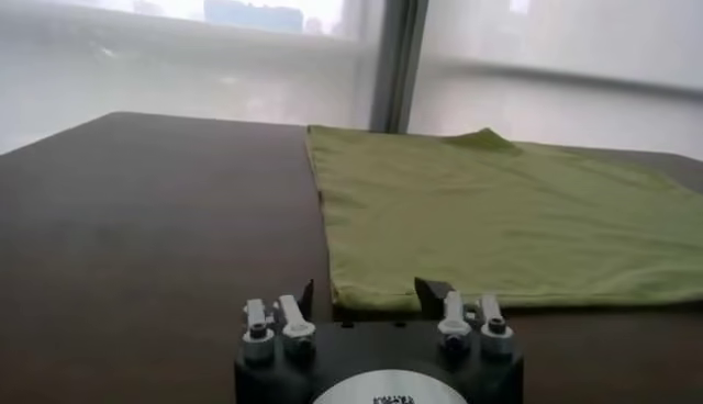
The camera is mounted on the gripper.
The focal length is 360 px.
distance from pixel (x=299, y=199) to pixel (x=192, y=93)? Give it in cm. about 56.1 centimetres
Given 8 centimetres, is pixel (x=536, y=368) nearer the camera than that? True or false? false
Please report the distance between the lens and pixel (x=286, y=268). Give it in cm. about 26.5 centimetres
Which object, pixel (x=299, y=199) or pixel (x=523, y=282), has more distance to the camera? pixel (x=299, y=199)
i need the depth for pixel (x=192, y=93)
Give it in cm. about 79.3 centimetres
I'd like the distance from the camera to pixel (x=504, y=54). Give it in cm. about 87.8 centimetres
Is distance camera to pixel (x=103, y=82) smaller than 32 centimetres? True or false? false
